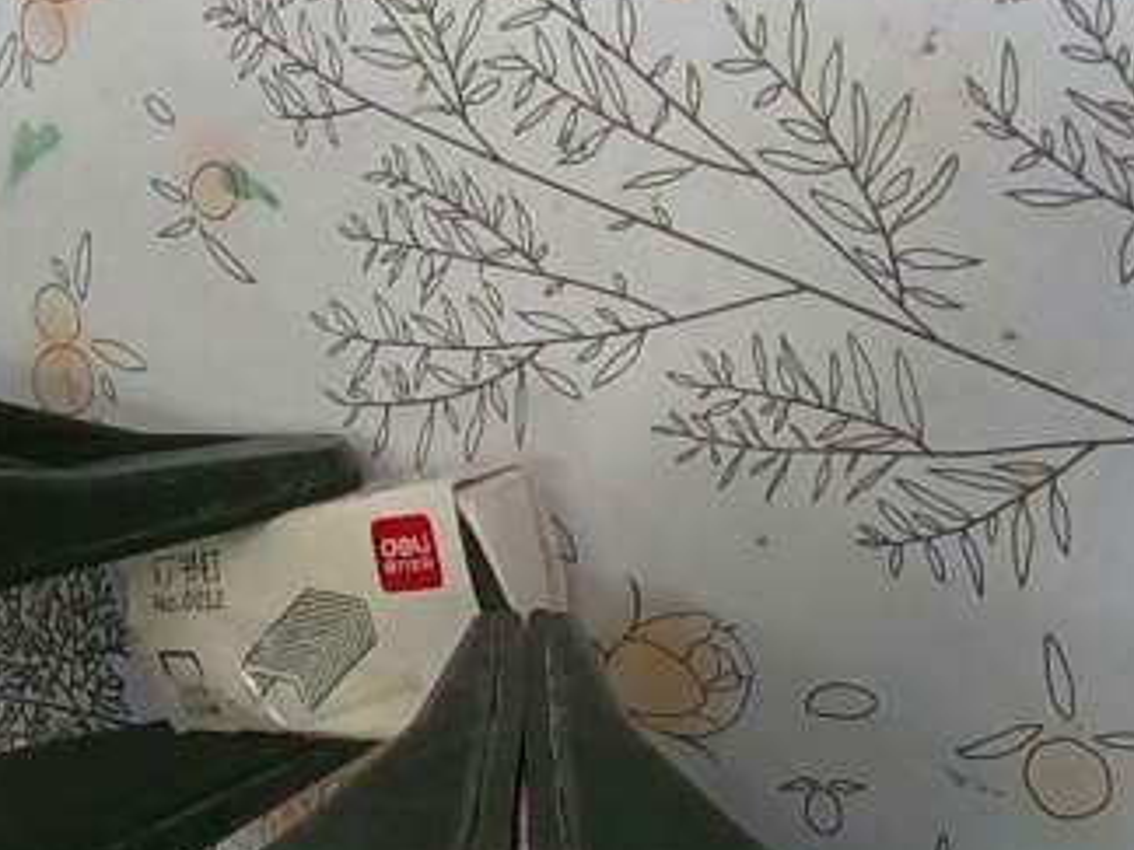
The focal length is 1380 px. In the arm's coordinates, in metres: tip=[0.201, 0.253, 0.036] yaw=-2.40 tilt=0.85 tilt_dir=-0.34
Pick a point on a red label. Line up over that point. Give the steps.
Red label: pixel (411, 564)
Spot straight below the gripper: (622, 597)
Gap right in the picture ≈ -0.014 m
Gap up in the picture ≈ 0.007 m
Picture right, in the arm's axes = (cos(yaw), sin(yaw)) = (cos(-2.40), sin(-2.40)) = (-0.737, -0.675)
Picture up, in the arm's axes = (-sin(yaw), cos(yaw)) = (0.675, -0.737)
Move = gap right * picture right + gap up * picture up = -0.014 * (-0.737, -0.675) + 0.007 * (0.675, -0.737) = (0.015, 0.004) m
New position = tip + move = (0.201, 0.253) + (0.015, 0.004) = (0.216, 0.257) m
Distance to move = sqrt(0.015^2 + 0.004^2) = 0.016 m
Lined up before the move (within 0.02 m)? 0.016 < 0.02, so yes
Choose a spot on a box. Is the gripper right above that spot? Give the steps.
Box: pixel (316, 617)
Spot straight below the gripper: (622, 597)
Gap right in the picture ≈ -0.028 m
Gap up in the picture ≈ -0.001 m
Picture right, in the arm's axes = (cos(yaw), sin(yaw)) = (cos(-2.40), sin(-2.40)) = (-0.737, -0.675)
Picture up, in the arm's axes = (-sin(yaw), cos(yaw)) = (0.675, -0.737)
Move = gap right * picture right + gap up * picture up = -0.028 * (-0.737, -0.675) + (-0.001) * (0.675, -0.737) = (0.020, 0.020) m
New position = tip + move = (0.201, 0.253) + (0.020, 0.020) = (0.221, 0.273) m
Distance to move = sqrt(0.020^2 + 0.020^2) = 0.028 m
Lined up (within 0.02 m)? 0.028 >= 0.02, so no
